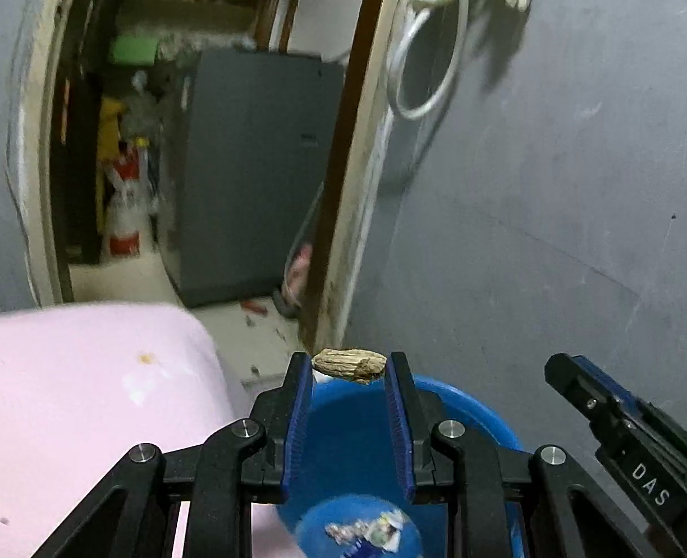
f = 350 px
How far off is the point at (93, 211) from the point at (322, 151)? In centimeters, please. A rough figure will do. 98 cm
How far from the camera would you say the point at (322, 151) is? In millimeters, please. 1109 mm
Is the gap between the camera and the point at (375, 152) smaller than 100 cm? yes
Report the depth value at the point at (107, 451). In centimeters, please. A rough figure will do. 14 cm
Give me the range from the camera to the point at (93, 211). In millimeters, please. 1140 mm
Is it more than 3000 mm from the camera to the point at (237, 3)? no
